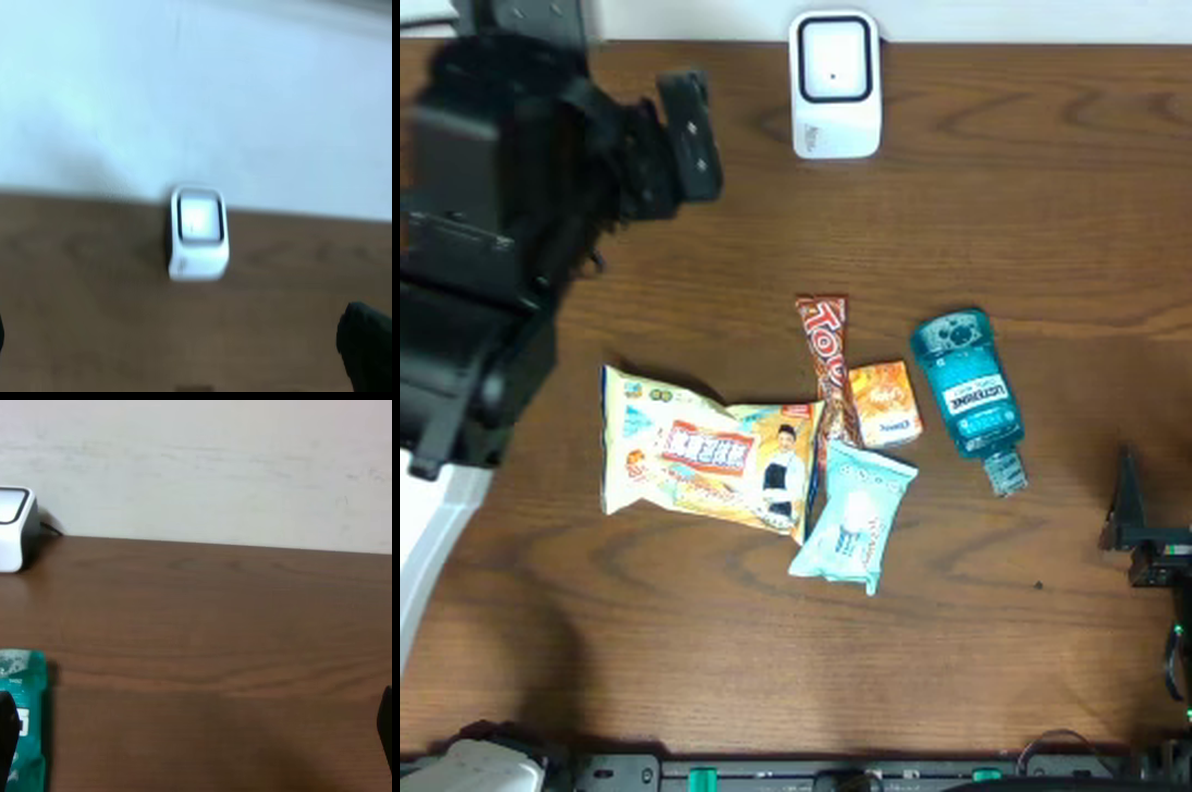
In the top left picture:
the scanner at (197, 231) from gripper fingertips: 43.2 centimeters
